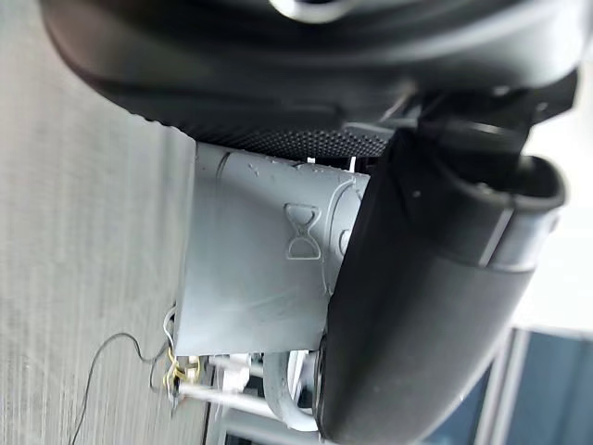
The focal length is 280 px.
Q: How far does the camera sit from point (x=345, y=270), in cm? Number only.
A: 6.4
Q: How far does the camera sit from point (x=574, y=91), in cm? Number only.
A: 4.4
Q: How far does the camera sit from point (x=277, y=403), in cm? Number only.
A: 8.7
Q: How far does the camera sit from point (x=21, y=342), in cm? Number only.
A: 78.1
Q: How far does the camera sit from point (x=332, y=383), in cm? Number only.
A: 6.7
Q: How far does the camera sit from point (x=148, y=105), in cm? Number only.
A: 5.4
